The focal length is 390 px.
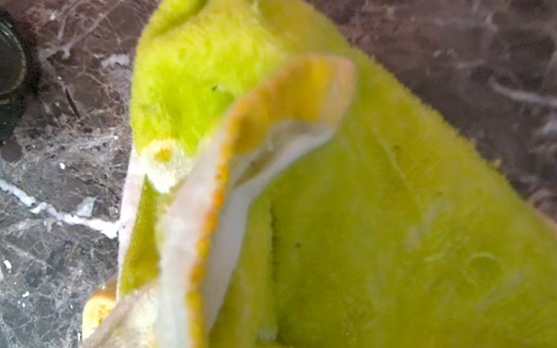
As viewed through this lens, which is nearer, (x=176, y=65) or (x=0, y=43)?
(x=176, y=65)

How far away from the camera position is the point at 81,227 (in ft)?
0.572

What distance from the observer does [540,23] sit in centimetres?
13.4

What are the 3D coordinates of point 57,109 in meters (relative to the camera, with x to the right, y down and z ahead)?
(-0.111, -0.031, 0.174)

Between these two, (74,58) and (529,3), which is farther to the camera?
(74,58)

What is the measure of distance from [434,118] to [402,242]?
3.4 cm

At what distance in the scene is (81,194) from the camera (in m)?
0.174

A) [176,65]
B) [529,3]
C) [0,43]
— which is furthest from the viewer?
[0,43]

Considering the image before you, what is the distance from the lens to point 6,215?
0.186 m

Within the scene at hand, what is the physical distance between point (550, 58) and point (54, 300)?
0.716 ft

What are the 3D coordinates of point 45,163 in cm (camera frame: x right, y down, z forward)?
(-12.1, -0.5, 17.8)

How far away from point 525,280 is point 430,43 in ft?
0.229

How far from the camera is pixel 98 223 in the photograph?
17.2cm

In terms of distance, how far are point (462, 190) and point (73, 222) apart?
16.1 cm

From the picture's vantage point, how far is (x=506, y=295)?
0.122 meters

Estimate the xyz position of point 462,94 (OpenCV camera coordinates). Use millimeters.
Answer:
(55, -24, 139)

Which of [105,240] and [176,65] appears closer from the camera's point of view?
[176,65]

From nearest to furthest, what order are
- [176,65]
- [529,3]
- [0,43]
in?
[176,65]
[529,3]
[0,43]

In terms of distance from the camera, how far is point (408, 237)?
0.120 metres

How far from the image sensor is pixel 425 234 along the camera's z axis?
12.0cm

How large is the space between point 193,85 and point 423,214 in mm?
73

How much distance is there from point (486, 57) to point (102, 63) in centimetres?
14.8

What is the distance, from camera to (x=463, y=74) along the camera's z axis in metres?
0.138
